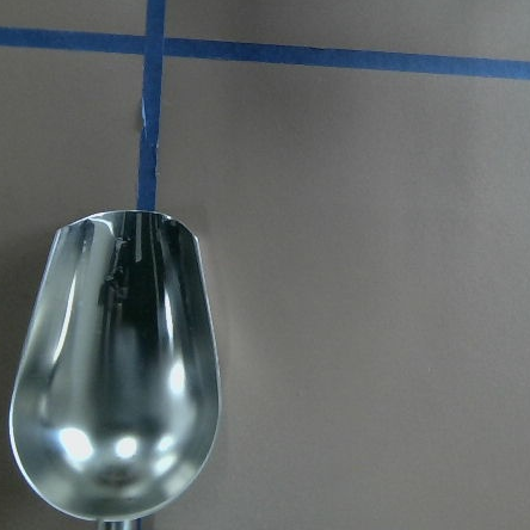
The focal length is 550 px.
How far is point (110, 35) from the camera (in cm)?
29.8
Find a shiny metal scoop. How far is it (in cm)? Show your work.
Pixel: (116, 375)
Opposite edges: (19, 366), (217, 366)
Apparent span = 217 - 19 = 198 px
Actual span ≈ 9.5 cm
Distance from the camera = focal length · actual span / apparent span = 550 · 9.5 / 198 = 26.4 cm
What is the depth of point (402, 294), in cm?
31.1
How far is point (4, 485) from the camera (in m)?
0.297
